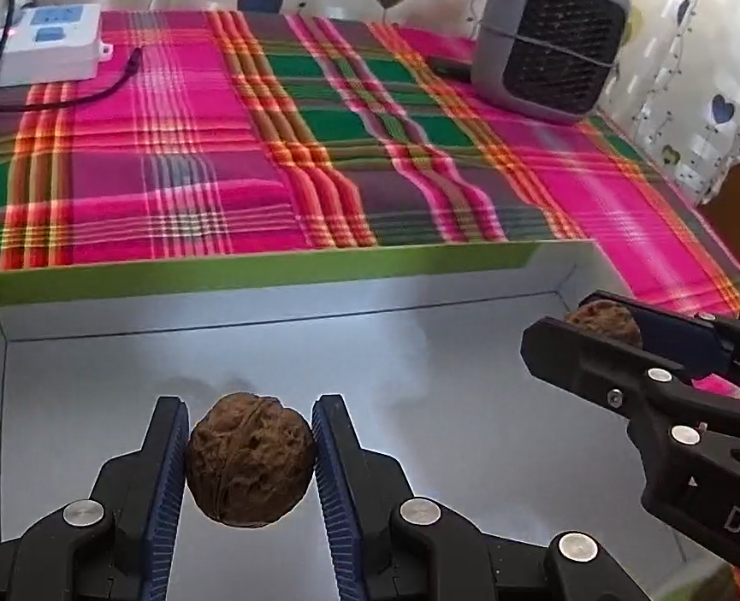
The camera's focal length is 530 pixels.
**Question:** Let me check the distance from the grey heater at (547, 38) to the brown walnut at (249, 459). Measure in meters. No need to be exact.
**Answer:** 0.35 metres

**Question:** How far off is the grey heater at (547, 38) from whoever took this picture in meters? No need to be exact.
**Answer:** 0.33 metres

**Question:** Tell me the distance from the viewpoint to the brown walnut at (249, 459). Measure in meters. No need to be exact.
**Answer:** 0.10 metres

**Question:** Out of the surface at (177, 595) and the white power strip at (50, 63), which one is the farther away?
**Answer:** The white power strip at (50, 63)

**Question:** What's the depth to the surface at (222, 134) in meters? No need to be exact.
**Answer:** 0.26 metres

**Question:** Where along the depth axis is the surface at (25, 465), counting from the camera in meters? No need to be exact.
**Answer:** 0.12 metres

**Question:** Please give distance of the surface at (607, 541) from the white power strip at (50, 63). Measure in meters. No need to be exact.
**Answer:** 0.36 metres

